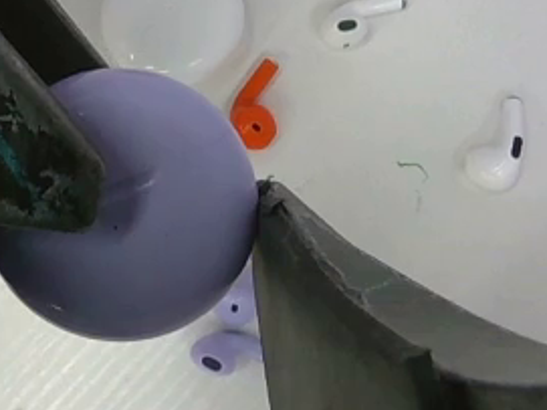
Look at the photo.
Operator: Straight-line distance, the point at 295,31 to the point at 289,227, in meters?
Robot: 0.173
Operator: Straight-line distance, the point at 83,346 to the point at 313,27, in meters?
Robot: 0.138
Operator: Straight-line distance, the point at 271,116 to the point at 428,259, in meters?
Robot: 0.071
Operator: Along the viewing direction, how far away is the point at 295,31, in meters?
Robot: 0.281
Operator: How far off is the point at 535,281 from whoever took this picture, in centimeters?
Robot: 28.3
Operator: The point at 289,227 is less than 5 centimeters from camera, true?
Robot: no
